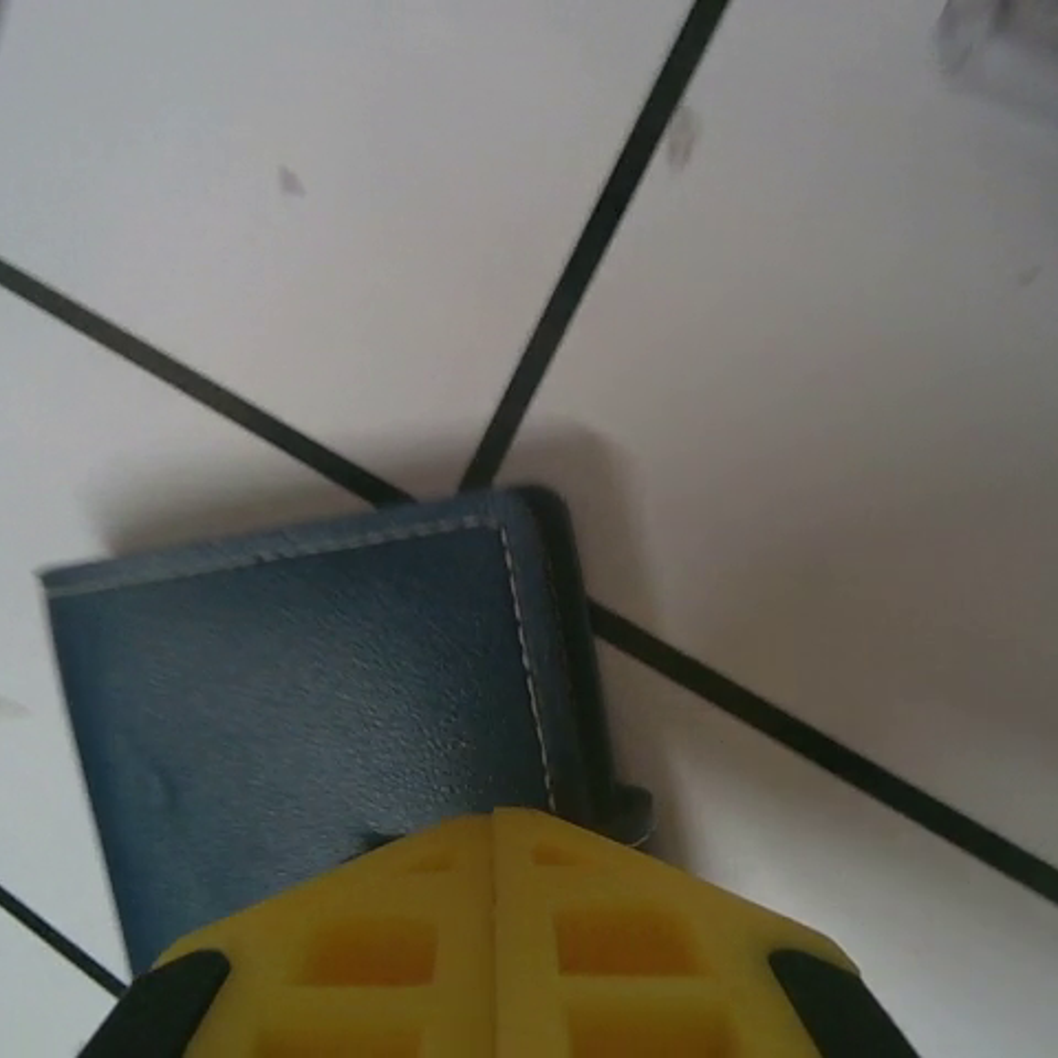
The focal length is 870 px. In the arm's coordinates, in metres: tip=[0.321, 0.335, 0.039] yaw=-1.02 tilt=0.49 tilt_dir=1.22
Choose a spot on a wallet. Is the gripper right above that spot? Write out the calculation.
Wallet: at (303, 695)
Spot straight below the gripper: (524, 817)
Offset right in the picture ≈ -0.029 m
Offset up in the picture ≈ 0.013 m
Picture right, in the arm's axes = (cos(yaw), sin(yaw)) = (cos(-1.02), sin(-1.02)) = (0.523, -0.852)
Picture up, in the arm's axes = (-sin(yaw), cos(yaw)) = (0.852, 0.523)
Move = offset right * picture right + offset up * picture up = -0.029 * (0.523, -0.852) + 0.013 * (0.852, 0.523) = (-0.004, 0.032) m
New position = tip + move = (0.321, 0.335) + (-0.004, 0.032) = (0.317, 0.367) m
Length of the move = sqrt((-0.004)^2 + 0.032^2) = 0.032 m
Lined up (within 0.02 m)? 0.032 >= 0.02, so no
